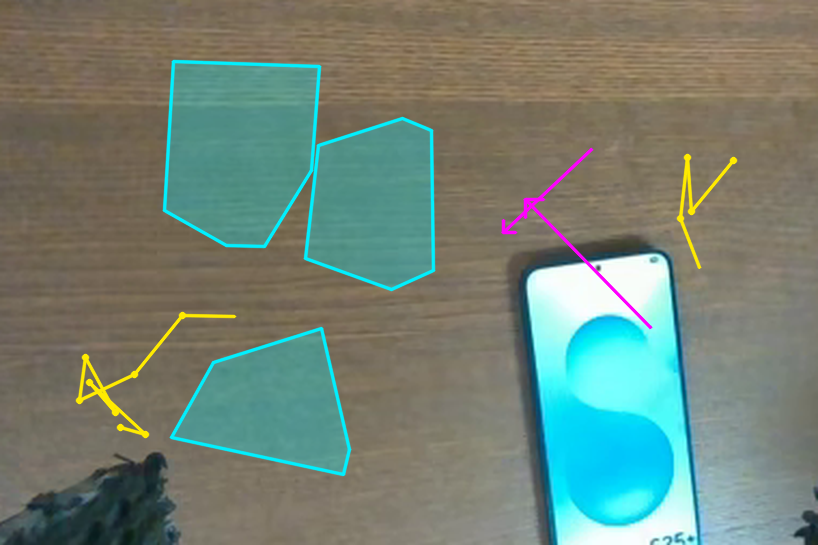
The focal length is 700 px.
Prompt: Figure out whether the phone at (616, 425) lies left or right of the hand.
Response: Right, no doubt.

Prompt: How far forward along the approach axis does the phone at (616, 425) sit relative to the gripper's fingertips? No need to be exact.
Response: 19 centimetres or so.

